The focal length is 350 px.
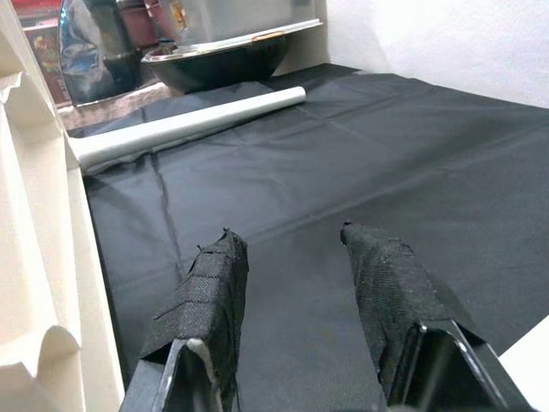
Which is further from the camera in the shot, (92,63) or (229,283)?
(92,63)

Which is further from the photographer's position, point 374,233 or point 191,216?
point 191,216

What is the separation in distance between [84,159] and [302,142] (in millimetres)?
289

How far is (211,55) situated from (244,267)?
70.7 centimetres

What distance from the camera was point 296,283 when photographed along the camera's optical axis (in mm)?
245

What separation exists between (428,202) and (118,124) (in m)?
0.54

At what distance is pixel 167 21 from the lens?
0.85 metres

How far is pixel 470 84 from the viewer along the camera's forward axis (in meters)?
0.53

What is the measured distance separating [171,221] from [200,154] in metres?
0.15

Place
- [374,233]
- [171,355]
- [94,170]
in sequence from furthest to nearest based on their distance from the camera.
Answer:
[94,170], [374,233], [171,355]

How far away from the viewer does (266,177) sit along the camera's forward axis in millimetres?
392

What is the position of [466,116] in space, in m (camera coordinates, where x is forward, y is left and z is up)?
(0.435, -0.237, 0.111)

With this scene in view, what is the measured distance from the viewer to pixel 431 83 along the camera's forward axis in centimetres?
59.5

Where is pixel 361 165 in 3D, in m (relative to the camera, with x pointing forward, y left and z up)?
(0.380, -0.092, 0.044)

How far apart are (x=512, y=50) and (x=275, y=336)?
500mm

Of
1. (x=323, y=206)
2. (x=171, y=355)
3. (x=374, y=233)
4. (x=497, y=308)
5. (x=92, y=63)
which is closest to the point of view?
(x=171, y=355)

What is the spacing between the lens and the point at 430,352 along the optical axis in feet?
0.21

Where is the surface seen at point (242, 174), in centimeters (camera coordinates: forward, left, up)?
(40.6, 4.0, 3.6)

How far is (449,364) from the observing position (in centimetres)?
6.1

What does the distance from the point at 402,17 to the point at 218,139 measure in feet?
1.28

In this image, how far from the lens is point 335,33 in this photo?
766 millimetres

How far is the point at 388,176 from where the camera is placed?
352 millimetres

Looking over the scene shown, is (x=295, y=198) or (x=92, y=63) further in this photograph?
(x=92, y=63)
